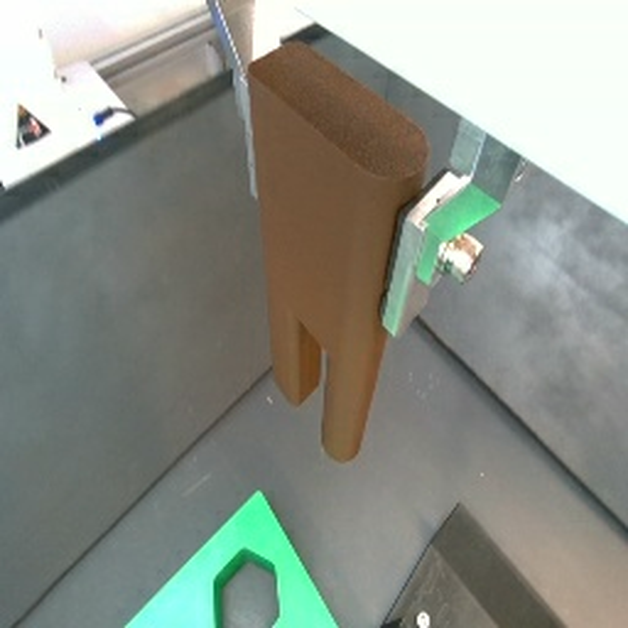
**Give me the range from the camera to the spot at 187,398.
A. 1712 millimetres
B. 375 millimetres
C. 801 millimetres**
B.

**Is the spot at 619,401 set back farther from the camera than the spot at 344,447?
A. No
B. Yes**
B.

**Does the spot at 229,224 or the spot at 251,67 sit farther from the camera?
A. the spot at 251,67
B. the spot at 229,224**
B.

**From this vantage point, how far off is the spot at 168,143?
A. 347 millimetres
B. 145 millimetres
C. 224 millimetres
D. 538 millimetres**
A.

